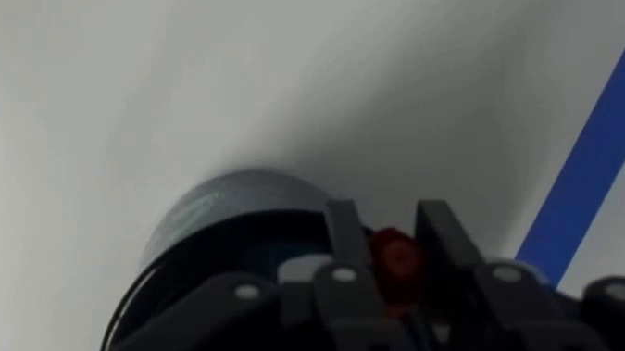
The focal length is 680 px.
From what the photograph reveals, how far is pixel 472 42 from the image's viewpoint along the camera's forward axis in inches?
11.11

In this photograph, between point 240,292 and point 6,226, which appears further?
point 6,226

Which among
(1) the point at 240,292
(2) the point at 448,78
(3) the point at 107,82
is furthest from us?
(2) the point at 448,78

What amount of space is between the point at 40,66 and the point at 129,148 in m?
0.046

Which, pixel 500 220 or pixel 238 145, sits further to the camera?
pixel 500 220

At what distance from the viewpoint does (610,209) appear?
0.306 metres

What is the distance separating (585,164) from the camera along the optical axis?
11.81 inches

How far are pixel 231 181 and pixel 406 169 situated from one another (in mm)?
76

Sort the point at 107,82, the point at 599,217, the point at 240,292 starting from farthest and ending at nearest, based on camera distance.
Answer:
1. the point at 599,217
2. the point at 107,82
3. the point at 240,292

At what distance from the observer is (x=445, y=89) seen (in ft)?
0.930

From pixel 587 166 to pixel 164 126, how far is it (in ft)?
0.589

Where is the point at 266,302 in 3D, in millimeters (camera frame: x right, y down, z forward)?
(-8, 22, 119)

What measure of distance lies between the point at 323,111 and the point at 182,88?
57 mm

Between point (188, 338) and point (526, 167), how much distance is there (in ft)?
0.727

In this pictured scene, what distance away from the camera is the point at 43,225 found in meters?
0.263

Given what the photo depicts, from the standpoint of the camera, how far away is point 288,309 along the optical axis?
0.412 ft

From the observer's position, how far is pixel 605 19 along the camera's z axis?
0.291 m

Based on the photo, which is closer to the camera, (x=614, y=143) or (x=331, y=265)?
(x=331, y=265)

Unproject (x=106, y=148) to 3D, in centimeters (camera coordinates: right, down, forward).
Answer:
(-8.1, -1.1, 26.2)

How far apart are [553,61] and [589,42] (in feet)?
0.056

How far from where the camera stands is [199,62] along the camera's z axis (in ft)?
0.862

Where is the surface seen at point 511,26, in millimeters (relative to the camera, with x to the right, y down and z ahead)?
(80, -61, 284)

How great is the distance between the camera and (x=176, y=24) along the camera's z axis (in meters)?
0.259
